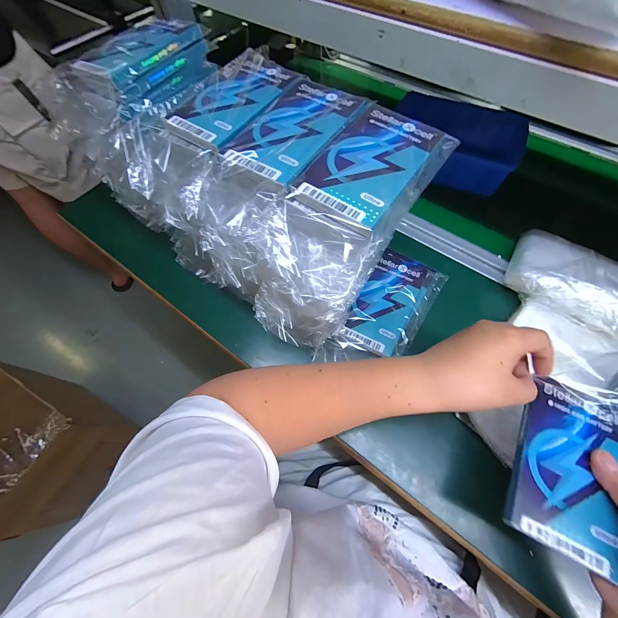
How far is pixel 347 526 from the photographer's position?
0.23 metres

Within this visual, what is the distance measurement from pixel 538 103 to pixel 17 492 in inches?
44.88

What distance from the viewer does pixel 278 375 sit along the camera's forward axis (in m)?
0.26

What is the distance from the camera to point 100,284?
1.17m

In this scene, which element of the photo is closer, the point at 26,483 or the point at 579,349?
the point at 579,349

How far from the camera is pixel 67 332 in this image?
1.25 metres

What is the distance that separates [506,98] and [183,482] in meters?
0.41

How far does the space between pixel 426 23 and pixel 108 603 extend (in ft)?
1.50

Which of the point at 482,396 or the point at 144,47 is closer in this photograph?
the point at 482,396

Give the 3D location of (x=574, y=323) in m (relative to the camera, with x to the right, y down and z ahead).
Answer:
(0.319, 0.017, 0.346)

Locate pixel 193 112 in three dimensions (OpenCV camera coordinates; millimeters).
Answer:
(-114, -195, 287)

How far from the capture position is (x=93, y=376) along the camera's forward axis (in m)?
1.15

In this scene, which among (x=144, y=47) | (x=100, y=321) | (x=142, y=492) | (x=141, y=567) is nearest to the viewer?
(x=141, y=567)

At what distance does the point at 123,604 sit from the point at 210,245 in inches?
10.85

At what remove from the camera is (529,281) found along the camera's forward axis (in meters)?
0.34

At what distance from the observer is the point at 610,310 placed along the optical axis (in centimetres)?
32.9

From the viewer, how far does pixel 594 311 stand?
0.34 meters

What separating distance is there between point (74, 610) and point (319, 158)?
0.952 ft

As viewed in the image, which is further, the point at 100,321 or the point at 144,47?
the point at 100,321

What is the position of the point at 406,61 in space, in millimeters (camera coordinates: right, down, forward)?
(105, -268, 313)

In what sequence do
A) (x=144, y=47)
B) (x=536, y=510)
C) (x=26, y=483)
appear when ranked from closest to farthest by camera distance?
(x=536, y=510) < (x=144, y=47) < (x=26, y=483)

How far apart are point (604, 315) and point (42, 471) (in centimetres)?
110.4

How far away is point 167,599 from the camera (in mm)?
106
